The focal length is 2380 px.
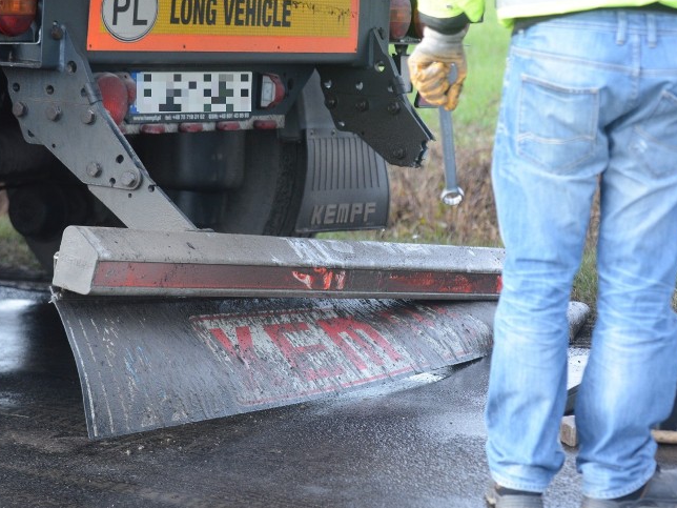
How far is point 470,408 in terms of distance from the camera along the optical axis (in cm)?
736

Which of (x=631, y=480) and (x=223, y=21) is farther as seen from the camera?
(x=223, y=21)

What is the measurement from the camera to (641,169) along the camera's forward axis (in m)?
5.15

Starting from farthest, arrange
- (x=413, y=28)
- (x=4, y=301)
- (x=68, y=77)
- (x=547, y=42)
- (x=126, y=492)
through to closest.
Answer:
1. (x=4, y=301)
2. (x=413, y=28)
3. (x=68, y=77)
4. (x=126, y=492)
5. (x=547, y=42)

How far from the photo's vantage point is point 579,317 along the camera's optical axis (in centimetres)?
884

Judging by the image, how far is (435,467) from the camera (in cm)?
628

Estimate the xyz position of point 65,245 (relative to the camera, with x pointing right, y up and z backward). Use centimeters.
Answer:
(-77, 2, -667)

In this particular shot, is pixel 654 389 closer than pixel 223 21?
Yes

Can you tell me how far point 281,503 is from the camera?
5.82 meters

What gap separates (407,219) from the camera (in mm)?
12762

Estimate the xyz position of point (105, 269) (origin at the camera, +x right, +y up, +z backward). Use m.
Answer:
(-0.64, -0.04, -6.55)

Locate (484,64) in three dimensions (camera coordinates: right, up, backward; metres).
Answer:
(1.05, 1.37, -17.21)

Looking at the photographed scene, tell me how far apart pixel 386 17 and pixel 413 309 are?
1073 millimetres

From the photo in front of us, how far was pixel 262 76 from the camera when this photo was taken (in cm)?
827

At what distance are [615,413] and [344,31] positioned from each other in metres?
3.32

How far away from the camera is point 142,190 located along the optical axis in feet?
23.2

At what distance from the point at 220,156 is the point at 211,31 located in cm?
155

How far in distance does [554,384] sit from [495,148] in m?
0.56

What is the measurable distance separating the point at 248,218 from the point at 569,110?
4.62m

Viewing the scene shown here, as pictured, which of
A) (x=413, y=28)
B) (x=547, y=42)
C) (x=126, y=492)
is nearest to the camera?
(x=547, y=42)

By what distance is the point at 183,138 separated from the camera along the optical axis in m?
9.08

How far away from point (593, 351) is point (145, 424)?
1726 millimetres

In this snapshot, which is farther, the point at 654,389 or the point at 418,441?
the point at 418,441
